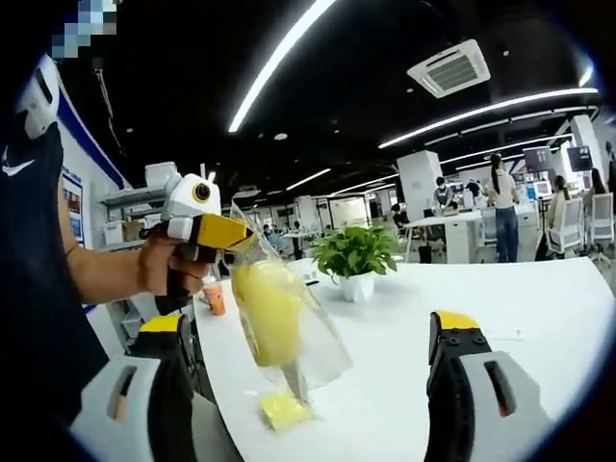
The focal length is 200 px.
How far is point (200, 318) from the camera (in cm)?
83.6
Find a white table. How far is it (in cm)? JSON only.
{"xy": [404, 385], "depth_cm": 29.1}
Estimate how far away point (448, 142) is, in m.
4.034
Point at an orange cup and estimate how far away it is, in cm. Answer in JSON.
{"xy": [214, 298], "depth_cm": 86.7}
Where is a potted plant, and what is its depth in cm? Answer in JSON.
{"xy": [354, 258], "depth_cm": 69.6}
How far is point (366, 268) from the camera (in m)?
0.768
